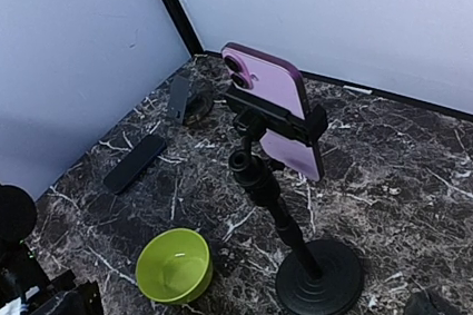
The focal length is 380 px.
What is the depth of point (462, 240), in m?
0.409
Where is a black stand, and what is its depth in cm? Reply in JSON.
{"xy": [318, 278], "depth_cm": 43.1}
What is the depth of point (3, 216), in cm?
32.7
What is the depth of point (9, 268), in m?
0.339
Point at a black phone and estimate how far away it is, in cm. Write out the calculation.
Position in the image: (154, 145)
Edges: (108, 189), (161, 137)
Size in the image = sqrt((161 - 108)^2 + (189 - 137)^2) = 74 px
Real size ≈ 15.4 cm
Depth = focal length * real size / size in the image = 380 * 15.4 / 74 = 79.1 cm
